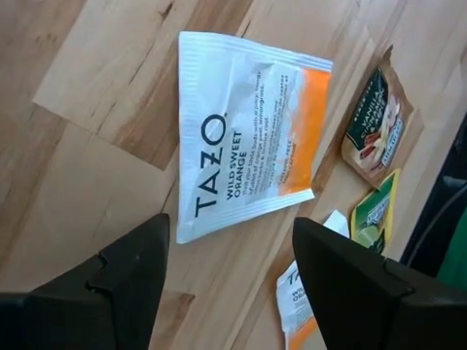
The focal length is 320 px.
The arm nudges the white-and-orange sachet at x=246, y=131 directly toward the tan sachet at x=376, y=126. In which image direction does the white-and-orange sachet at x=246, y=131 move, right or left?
right
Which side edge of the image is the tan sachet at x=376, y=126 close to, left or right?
right
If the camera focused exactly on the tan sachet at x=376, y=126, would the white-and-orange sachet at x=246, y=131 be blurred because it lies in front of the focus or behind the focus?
in front of the focus
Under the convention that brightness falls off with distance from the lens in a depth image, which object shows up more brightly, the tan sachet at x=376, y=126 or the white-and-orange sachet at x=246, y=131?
the white-and-orange sachet
